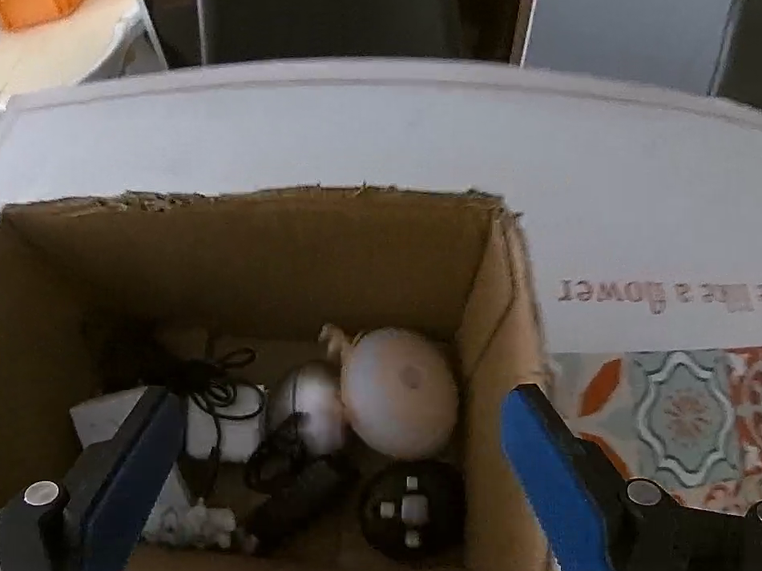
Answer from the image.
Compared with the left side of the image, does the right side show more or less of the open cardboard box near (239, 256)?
less

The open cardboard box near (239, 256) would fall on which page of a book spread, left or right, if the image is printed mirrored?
right

